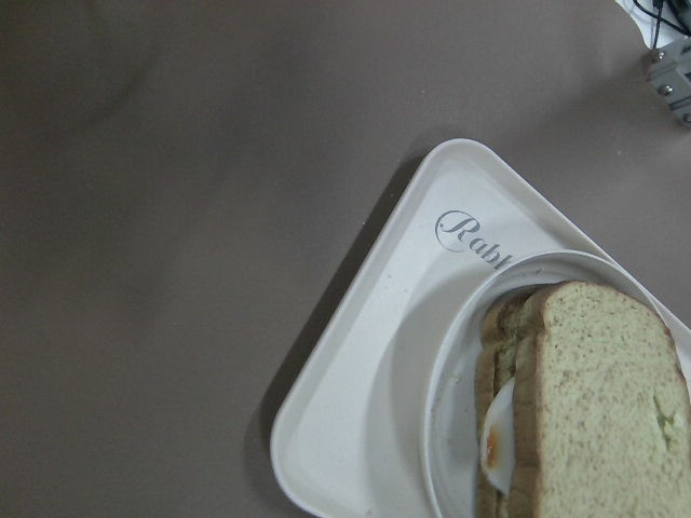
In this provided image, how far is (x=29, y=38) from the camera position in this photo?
22.1 cm

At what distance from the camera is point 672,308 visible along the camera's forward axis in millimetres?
367

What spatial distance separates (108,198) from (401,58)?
0.180 m

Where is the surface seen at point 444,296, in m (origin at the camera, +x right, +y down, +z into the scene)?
(0.057, 0.020, 0.290)

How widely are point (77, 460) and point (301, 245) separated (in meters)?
0.139

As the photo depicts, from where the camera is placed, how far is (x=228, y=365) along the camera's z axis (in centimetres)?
24.2

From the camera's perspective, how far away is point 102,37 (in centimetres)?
23.3

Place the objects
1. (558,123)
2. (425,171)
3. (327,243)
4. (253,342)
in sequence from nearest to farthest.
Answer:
1. (253,342)
2. (327,243)
3. (425,171)
4. (558,123)

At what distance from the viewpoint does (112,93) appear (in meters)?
0.232

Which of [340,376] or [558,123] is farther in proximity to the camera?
[558,123]

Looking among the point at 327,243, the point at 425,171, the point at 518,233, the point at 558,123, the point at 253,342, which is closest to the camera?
the point at 253,342

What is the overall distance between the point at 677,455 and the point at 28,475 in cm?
32.1

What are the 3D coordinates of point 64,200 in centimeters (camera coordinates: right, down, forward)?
(-12.4, -2.7, 22.1)

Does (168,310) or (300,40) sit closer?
(168,310)

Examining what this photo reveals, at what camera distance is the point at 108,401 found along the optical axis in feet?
0.723

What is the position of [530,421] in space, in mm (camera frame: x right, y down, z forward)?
(92, 79, 249)

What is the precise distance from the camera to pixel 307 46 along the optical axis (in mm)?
273

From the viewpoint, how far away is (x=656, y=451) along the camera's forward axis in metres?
0.268

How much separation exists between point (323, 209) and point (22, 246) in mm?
139

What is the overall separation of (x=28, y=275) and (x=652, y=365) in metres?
0.319

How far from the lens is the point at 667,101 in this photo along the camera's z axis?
38.5 cm

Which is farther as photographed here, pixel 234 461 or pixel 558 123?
pixel 558 123
